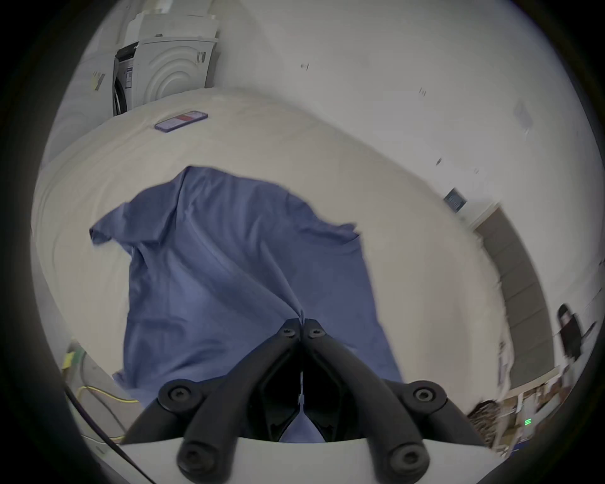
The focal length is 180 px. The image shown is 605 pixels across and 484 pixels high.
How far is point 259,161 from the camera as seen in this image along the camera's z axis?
13.99 inches

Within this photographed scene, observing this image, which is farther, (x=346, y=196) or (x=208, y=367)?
(x=346, y=196)

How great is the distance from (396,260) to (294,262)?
0.234m

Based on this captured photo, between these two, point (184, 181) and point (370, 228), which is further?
point (370, 228)

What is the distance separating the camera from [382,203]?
1.510 ft

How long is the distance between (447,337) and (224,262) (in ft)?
1.597

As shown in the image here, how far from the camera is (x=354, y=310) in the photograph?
24.0 centimetres

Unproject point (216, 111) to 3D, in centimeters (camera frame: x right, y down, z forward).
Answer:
(-30.3, -46.2, 46.7)

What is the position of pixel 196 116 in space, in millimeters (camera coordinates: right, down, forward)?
(-335, -399, 404)

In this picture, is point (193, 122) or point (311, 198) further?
point (193, 122)

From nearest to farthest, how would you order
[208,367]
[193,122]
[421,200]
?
[208,367] < [193,122] < [421,200]

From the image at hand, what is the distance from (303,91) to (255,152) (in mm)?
807

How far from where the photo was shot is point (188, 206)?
0.731ft

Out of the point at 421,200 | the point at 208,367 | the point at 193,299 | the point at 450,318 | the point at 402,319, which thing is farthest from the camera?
the point at 421,200

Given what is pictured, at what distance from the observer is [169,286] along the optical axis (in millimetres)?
160

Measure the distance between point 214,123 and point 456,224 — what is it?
1.180 meters

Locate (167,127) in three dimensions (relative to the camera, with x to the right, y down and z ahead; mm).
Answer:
(-371, -315, 327)

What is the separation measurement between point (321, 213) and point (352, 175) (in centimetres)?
23.1

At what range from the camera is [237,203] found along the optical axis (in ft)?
0.850

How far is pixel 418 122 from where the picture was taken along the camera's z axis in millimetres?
730

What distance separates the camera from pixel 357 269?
0.940 ft

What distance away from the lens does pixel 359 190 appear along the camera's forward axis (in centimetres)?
44.6

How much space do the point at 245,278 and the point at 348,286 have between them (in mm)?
153
